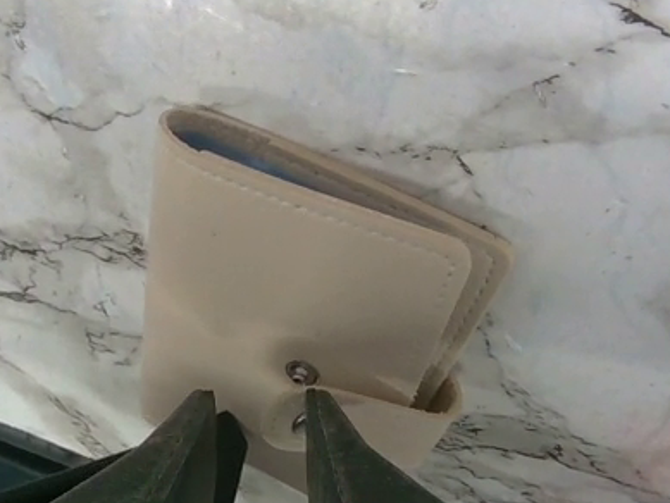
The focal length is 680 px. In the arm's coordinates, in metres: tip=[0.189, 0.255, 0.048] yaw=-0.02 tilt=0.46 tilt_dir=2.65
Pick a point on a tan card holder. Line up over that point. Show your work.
Tan card holder: at (300, 273)
Spot straight below the gripper: (296, 347)
Gap right in the image ≈ 0.002 m
Gap up in the image ≈ 0.023 m
Image right, in the arm's axes = (cos(yaw), sin(yaw)) = (cos(-0.02), sin(-0.02)) = (1.000, -0.020)
Image up, in the arm's axes = (-sin(yaw), cos(yaw)) = (0.020, 1.000)
Move = gap right × image right + gap up × image up = 0.002 × (1.000, -0.020) + 0.023 × (0.020, 1.000) = (0.002, 0.023) m
Target = tip + move = (0.189, 0.255) + (0.002, 0.023) = (0.191, 0.278) m
Length of the move = √(0.002² + 0.023²) = 0.023 m
Already lined up (within 0.02 m)? 0.023 ≥ 0.02, so no
